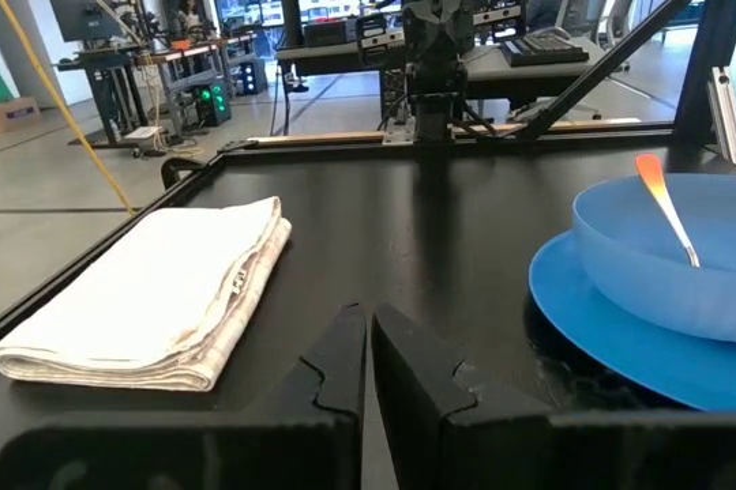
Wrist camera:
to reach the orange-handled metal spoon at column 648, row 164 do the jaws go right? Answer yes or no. Yes.
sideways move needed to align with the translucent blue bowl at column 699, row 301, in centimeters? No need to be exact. Right 21 centimeters.
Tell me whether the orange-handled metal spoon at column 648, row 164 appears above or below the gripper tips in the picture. Above.
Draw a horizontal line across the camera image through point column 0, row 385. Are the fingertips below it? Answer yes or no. No.
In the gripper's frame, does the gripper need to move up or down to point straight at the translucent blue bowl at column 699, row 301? Down.
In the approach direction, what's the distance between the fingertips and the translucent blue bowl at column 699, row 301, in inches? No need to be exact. 5 inches.
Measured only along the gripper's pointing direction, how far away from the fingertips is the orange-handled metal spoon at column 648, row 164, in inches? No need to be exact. 11 inches.
